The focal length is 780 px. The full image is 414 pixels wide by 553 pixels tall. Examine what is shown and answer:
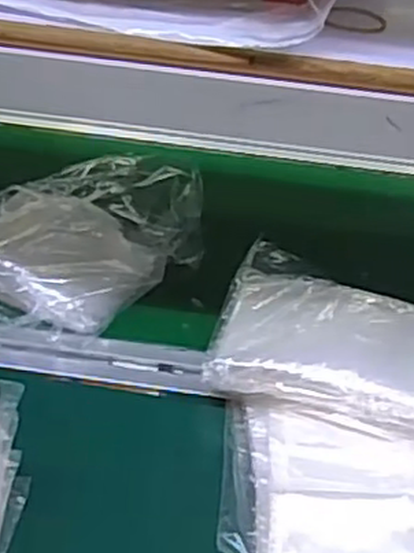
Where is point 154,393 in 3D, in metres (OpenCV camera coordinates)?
(-0.036, 0.078, 0.541)

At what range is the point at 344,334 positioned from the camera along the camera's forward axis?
1.778ft

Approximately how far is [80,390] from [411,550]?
22.7cm

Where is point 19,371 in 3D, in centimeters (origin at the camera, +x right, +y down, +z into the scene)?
(-12.4, 6.2, 53.0)

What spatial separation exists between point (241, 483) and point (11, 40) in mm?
297

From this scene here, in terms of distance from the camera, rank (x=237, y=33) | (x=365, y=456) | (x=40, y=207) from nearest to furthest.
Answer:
(x=237, y=33) → (x=365, y=456) → (x=40, y=207)

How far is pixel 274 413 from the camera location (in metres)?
0.516

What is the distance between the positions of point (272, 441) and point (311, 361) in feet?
0.184

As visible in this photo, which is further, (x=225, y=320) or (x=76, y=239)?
(x=76, y=239)

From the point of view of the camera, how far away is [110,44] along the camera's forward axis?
445 millimetres

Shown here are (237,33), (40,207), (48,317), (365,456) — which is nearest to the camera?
(237,33)

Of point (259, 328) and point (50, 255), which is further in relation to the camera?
point (50, 255)

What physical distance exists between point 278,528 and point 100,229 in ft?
0.979

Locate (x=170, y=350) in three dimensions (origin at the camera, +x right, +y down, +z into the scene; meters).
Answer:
(-0.027, 0.054, 0.581)

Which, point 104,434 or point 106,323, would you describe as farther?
point 106,323

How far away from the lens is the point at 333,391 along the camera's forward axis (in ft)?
1.641

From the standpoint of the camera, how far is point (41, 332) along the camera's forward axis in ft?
1.815

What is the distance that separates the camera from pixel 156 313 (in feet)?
1.968

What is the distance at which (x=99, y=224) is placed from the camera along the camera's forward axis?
650 millimetres

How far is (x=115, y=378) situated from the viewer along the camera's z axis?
0.546 meters

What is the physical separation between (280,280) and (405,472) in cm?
16.1

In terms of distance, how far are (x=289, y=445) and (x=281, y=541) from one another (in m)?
0.069

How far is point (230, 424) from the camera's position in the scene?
516 millimetres
